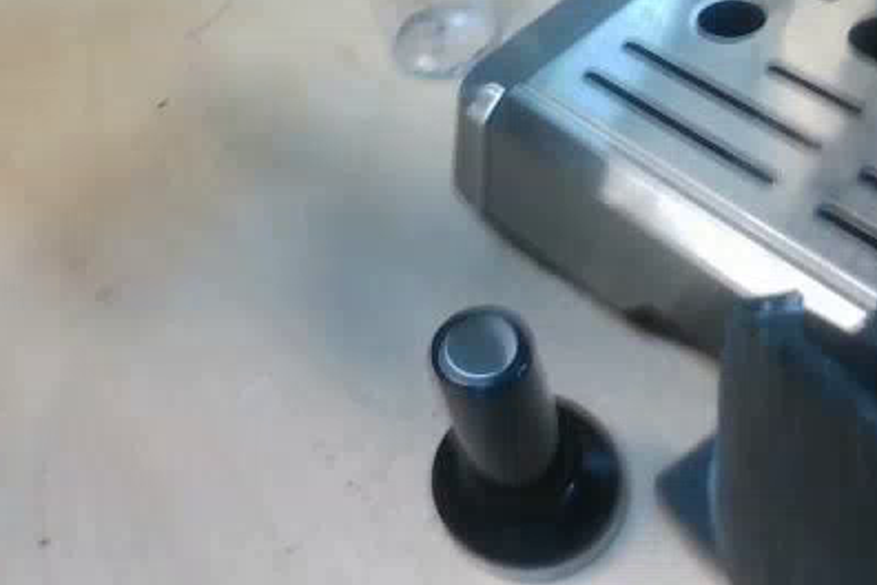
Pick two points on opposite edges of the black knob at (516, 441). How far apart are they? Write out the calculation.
Physical span ≈ 4.4 cm
Edge pixels: (436, 501), (568, 403)
Apparent span = √((568 − 436)² + (501 − 403)²) = 164 px
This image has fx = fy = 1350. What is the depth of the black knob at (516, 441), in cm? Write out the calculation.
Distance from the camera = focal length × physical span / apparent span = 1350 × 4.4 / 164 = 36.2 cm
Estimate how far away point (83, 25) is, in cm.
57.0
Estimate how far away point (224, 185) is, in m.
0.48
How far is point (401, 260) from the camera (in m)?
0.43
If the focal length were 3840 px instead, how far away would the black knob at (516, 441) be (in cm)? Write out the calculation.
Distance from the camera = focal length × physical span / apparent span = 3840 × 4.4 / 164 = 103.0 cm
